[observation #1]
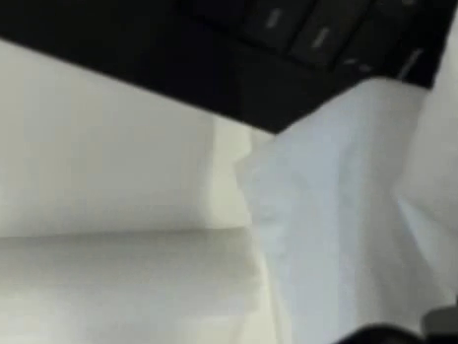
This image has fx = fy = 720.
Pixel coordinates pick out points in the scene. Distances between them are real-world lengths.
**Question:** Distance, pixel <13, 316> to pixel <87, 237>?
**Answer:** About 3.7 centimetres

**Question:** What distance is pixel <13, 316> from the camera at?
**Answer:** About 26.8 centimetres

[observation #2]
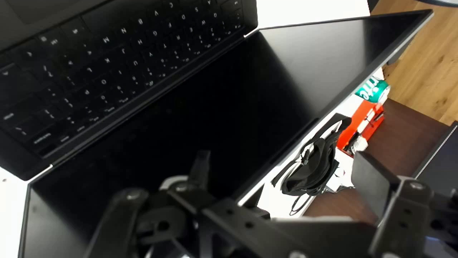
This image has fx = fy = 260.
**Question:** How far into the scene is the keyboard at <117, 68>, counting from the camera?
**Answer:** About 27.1 centimetres

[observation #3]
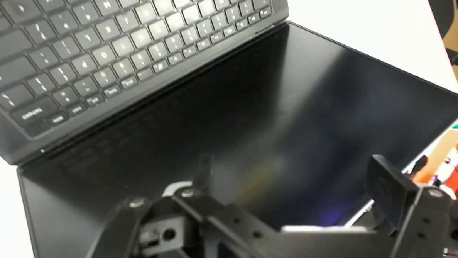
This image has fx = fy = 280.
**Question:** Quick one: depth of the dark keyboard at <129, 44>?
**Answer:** About 27.1 centimetres

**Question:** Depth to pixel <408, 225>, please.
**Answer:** About 8.7 centimetres

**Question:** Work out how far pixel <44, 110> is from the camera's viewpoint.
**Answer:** About 25.5 centimetres

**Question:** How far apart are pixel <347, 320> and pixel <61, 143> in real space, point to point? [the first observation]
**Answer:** About 12.3 centimetres

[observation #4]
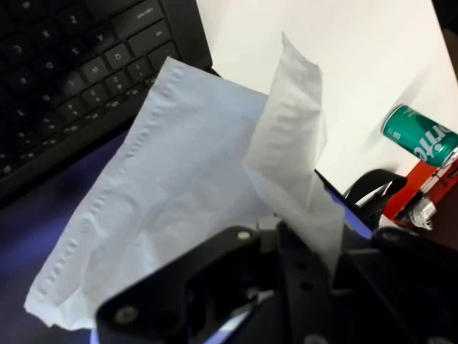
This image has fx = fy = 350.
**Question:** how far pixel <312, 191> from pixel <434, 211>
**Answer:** About 121.8 centimetres

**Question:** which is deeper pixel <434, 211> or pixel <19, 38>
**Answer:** Pixel <434, 211>

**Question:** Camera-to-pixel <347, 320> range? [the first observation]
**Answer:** About 17.7 centimetres

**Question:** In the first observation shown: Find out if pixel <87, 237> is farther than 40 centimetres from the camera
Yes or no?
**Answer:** No

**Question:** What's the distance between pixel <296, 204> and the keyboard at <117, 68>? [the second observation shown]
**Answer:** About 122.8 centimetres

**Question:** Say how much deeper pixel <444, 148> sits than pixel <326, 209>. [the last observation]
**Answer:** About 44.6 centimetres

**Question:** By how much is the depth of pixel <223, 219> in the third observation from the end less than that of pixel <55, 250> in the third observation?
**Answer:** 11.4 centimetres

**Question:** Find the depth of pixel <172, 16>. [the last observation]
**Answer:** About 26.0 centimetres

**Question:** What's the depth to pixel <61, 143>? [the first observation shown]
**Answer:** About 25.5 centimetres

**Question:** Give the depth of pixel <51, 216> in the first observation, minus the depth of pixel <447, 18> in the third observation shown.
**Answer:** -91.8 centimetres

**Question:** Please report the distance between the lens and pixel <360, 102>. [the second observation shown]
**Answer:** About 99.3 centimetres

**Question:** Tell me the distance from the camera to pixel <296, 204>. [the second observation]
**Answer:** About 132.3 centimetres

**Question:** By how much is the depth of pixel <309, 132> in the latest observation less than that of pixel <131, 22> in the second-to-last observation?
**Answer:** 11.3 centimetres

